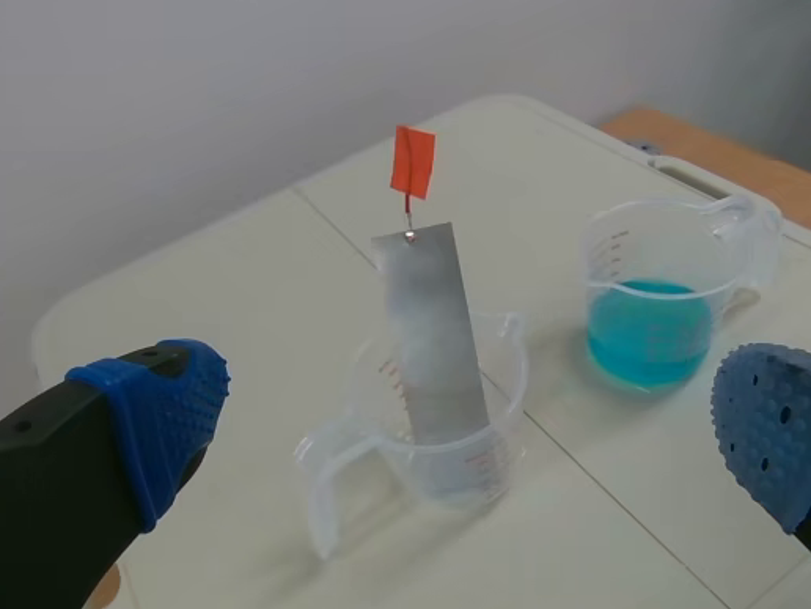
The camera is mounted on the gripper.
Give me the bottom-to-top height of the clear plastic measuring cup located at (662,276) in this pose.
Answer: 0.082 meters
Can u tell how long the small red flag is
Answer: 0.033 meters
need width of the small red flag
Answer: 0.020 meters
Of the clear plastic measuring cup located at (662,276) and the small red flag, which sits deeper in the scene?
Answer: the clear plastic measuring cup
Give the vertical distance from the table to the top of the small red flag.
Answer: 0.178 meters
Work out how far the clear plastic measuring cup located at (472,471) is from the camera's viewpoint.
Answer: 0.319 meters
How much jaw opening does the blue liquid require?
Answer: 0.070 meters
